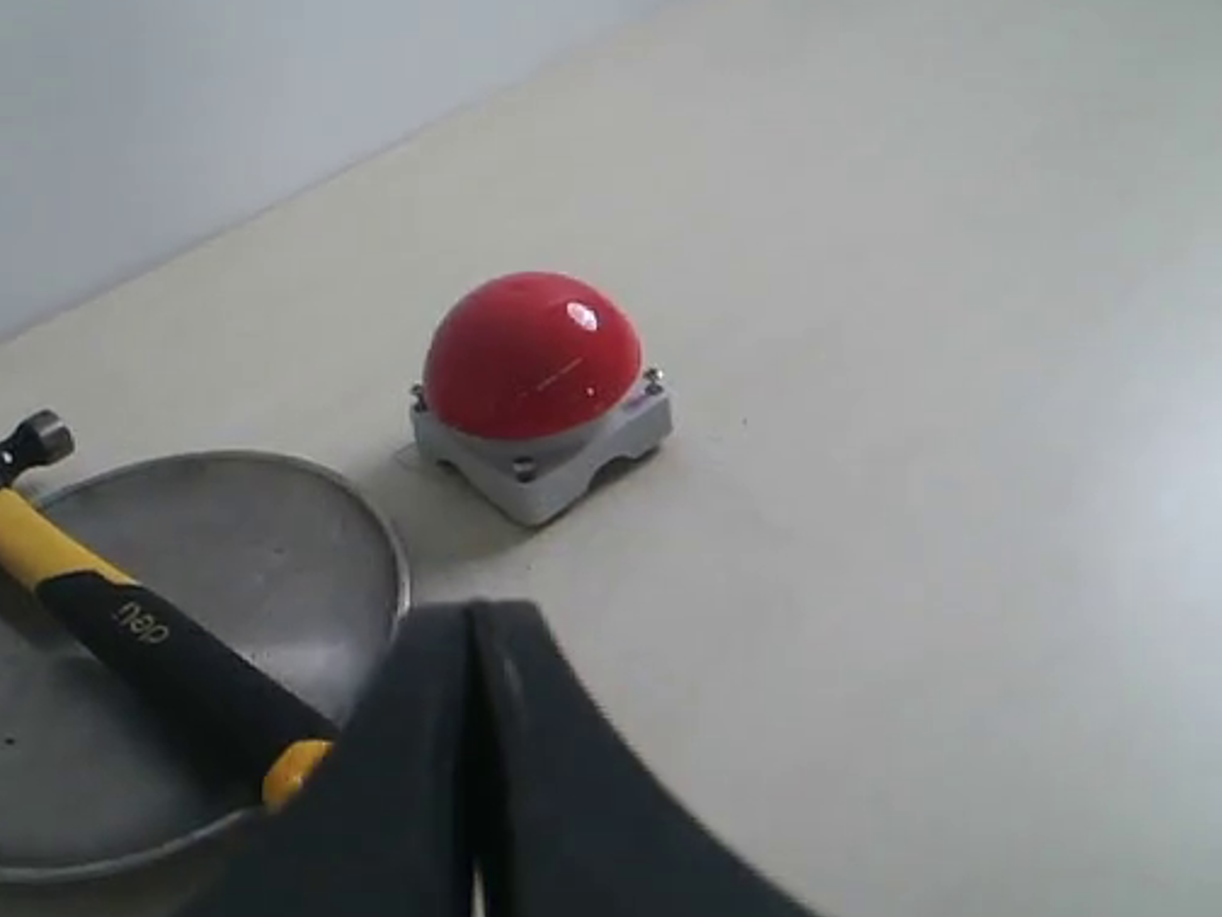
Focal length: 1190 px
**Question:** If the hammer at (x=202, y=687) slid into the red button at (x=537, y=352), which way would the red button at (x=537, y=352) get knocked from the camera's view, left or right?
**Answer:** Right.

**Question:** From the camera's view, which side of the hammer at (x=202, y=687) should you push, right or left, to slide it toward the red button at (x=537, y=352)?
**Answer:** Left.

